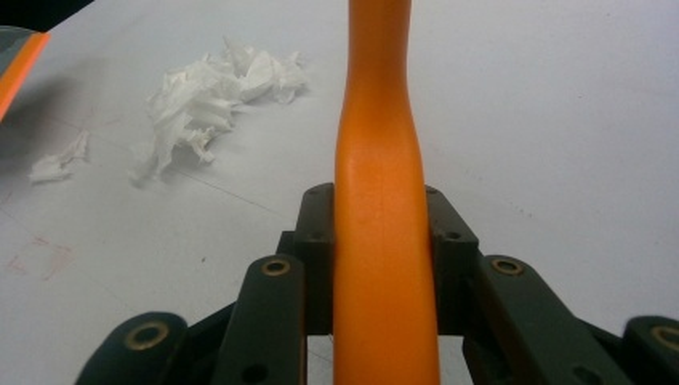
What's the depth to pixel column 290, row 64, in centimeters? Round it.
Around 31 centimeters.

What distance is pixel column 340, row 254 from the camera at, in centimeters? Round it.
The depth is 8 centimeters.

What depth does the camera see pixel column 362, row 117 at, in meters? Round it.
Looks like 0.10 meters.

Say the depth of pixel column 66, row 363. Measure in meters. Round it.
Depth: 0.19 meters.

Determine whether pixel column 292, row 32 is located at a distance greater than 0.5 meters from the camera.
no

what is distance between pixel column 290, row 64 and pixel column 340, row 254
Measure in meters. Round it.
Straight line: 0.27 meters.

